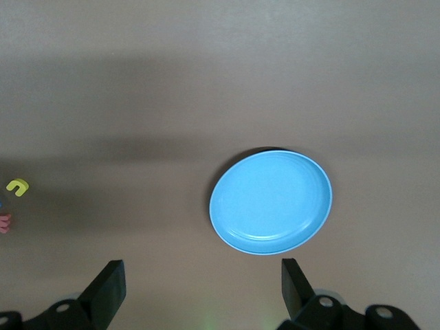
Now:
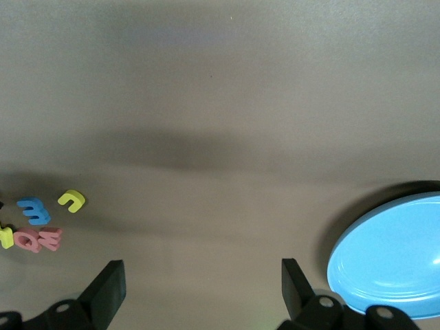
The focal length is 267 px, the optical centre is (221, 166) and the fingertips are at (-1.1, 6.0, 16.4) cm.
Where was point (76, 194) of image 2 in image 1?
[21, 181]
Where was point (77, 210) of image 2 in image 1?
[22, 193]
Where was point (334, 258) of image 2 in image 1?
[212, 209]
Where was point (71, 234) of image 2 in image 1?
[19, 217]
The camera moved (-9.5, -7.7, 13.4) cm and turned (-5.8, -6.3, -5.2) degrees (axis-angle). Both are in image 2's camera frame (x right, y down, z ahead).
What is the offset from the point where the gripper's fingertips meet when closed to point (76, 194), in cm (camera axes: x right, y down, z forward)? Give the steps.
Same point in image 1: (21, 181)
Lens distortion: small
Without the rotation = (21, 181) rotated by (5.8, 6.3, 5.2) degrees = (64, 138)
Shift in y = 138 - 194 = -56 px
Pixels from centre = 138 - 166 = -28 px
Depth = (focal length * move down - pixels from centre * move ahead) / shift = (267 * (-7.7) - (-28) * 13.4) / (-56) = (-2055.9 - (-375.2)) / (-56) = -1680.7 / (-56) = 30.0 cm
Right of the camera = (x - centre x) * depth / focal length = (76 - 221) * 30.0 / 267 = -16.3 cm
Down from the camera = (y - centre y) * depth / focal length = (194 - 166) * 30.0 / 267 = 3.1 cm
Offset = (right, down, depth) - fingertips = (-16.3, 3.1, 30.0) - (-1.1, 6.0, 16.4) = (-15.2, -2.9, 13.6) cm
Between the fingers? no
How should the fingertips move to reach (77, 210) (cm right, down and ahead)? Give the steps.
Same point in image 1: (22, 193)
Lens distortion: small
Without the rotation = (22, 193) rotated by (5.8, 6.3, 5.2) degrees = (64, 149)
Shift in y = 149 - 210 = -61 px
Pixels from centre = 149 - 166 = -17 px
Depth = (focal length * move down - pixels from centre * move ahead) / shift = (267 * (-7.7) - (-17) * 13.4) / (-61) = (-2055.9 - (-227.8)) / (-61) = -1828.1 / (-61) = 30.0 cm
Right of the camera ~ -16.4 cm
Down from the camera ~ 5.0 cm
Offset = (right, down, depth) - fingertips = (-16.4, 5.0, 30.0) - (-1.1, 6.0, 16.4) = (-15.3, -1.0, 13.6) cm
Between the fingers? no
